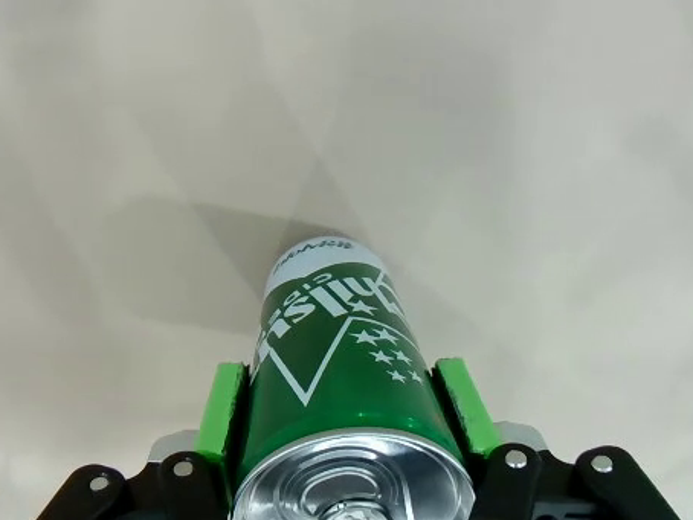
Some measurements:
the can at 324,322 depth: 14.0 cm
